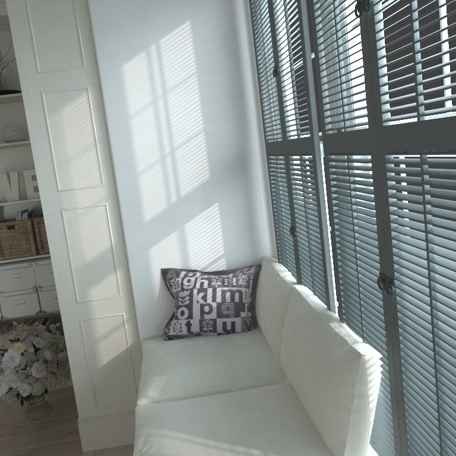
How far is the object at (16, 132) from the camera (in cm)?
379.2
